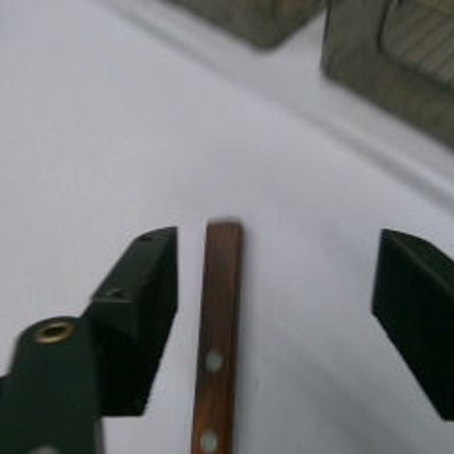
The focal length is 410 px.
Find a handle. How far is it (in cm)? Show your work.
Pixel: (218, 331)
Opposite edges: (199, 336), (236, 338)
Span in the image = √((236 - 199)² + (338 - 336)²) = 37 px
Actual span ≈ 1.4 cm
Depth = focal length × actual span / span in the image = 410 × 1.4 / 37 = 15.5 cm
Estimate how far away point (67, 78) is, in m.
0.254
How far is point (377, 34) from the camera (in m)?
0.184
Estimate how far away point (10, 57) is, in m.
0.271
